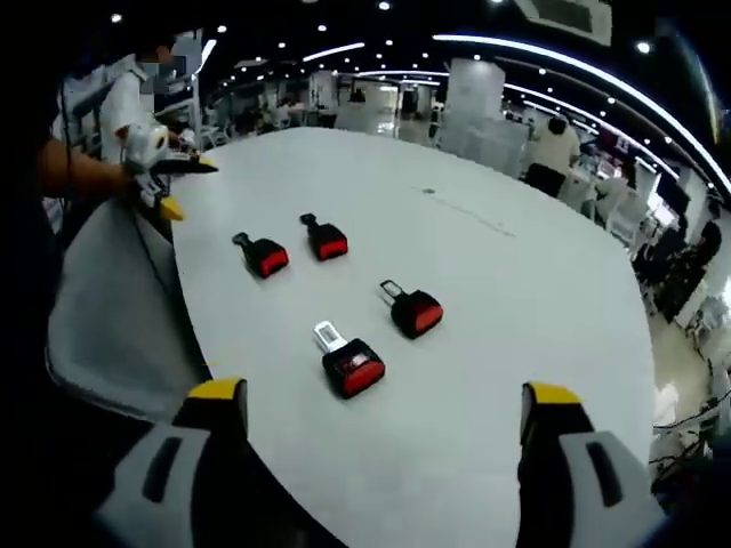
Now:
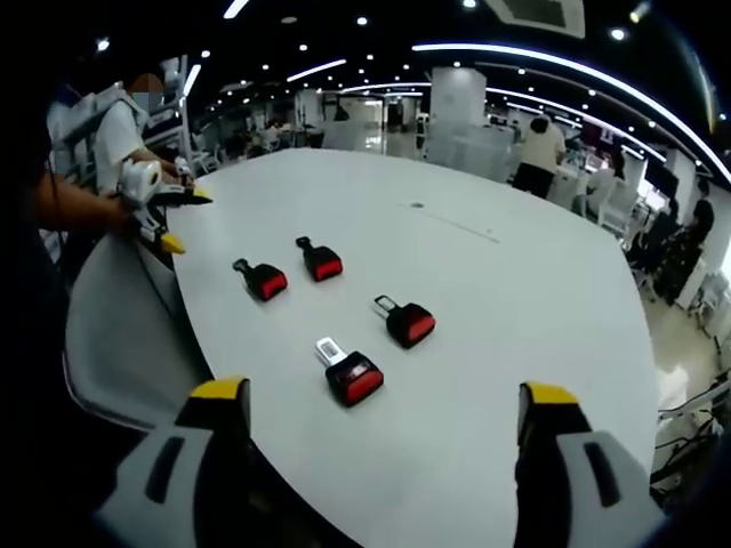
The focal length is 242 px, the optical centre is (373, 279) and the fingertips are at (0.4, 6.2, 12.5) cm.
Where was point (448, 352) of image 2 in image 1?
[454, 345]
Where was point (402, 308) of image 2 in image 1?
[409, 295]
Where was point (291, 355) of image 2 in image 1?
[288, 338]
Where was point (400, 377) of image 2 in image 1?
[403, 368]
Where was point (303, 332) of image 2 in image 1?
[302, 314]
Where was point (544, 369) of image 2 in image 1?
[547, 369]
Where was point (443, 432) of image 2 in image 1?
[448, 429]
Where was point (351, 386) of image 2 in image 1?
[350, 376]
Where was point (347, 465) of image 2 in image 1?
[342, 461]
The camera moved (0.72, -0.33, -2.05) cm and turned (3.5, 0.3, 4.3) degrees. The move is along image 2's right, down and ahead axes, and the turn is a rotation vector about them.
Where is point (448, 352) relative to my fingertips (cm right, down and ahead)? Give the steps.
In image 1: (454, 345)
Lens distortion: too large to triangulate
Depth by eye ≈ 28.5 cm
Right of the camera ≈ 9.5 cm
Down from the camera ≈ 9.1 cm
Offset = (right, down, depth) - fingertips = (9.5, 9.1, 28.5) - (0.4, 6.2, 12.5) = (9.1, 2.9, 16.0) cm
Between the fingers? no
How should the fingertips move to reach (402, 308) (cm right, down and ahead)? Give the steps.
In image 1: (409, 295)
Lens distortion: small
With the camera's turn undone = (409, 295) rotated by (-3.5, -0.3, -4.3) degrees = (410, 307)
Parallax in x = 410 - 402 = 8 px, too small to triangulate
Depth by eye ≈ 31.1 cm
Right of the camera = (x - centre x) * depth / focal length = (402 - 373) * 31.1 / 242 = 3.7 cm
Down from the camera = (y - centre y) * depth / focal length = (308 - 279) * 31.1 / 242 = 3.7 cm
Offset = (right, down, depth) - fingertips = (3.7, 3.7, 31.1) - (0.4, 6.2, 12.5) = (3.3, -2.5, 18.6) cm
Between the fingers? no
